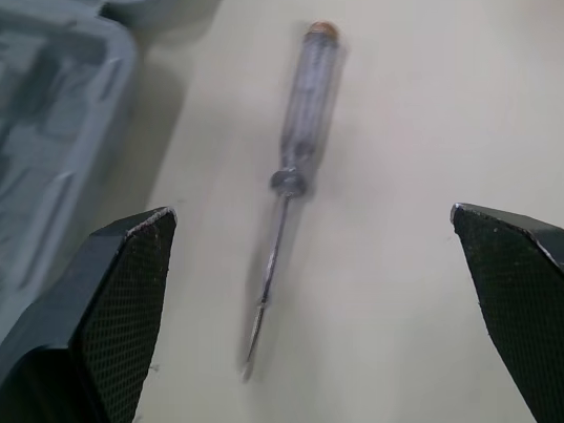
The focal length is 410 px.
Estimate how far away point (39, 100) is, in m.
0.140
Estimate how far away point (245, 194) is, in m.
0.146
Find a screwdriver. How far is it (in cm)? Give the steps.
Pixel: (307, 107)
Endpoints: (245, 380), (327, 23)
Apparent size = sqrt((327 - 245)**2 + (380 - 23)**2) = 366 px
Actual size ~ 13.5 cm
Distance from the camera = focal length * actual size / apparent size = 410 * 13.5 / 366 = 15.1 cm
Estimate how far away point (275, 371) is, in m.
0.131
